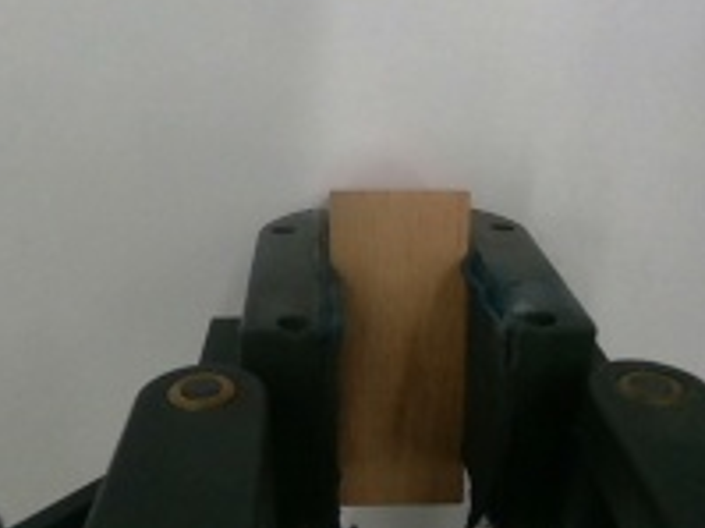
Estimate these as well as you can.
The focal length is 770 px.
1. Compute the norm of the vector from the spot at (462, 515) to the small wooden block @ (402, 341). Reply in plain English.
About 1.3 inches.
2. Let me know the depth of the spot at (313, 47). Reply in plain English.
I'd estimate 4.0 inches.
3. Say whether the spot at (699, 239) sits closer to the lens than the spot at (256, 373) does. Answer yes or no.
No
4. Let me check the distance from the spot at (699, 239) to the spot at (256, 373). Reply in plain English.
Estimated: 2.6 inches.
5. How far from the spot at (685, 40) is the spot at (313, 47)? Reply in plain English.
I'd say 1.9 inches.
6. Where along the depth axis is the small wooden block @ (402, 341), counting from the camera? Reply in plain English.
It's roughly 3.7 inches from the lens.
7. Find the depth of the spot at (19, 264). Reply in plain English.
4.1 inches or so.
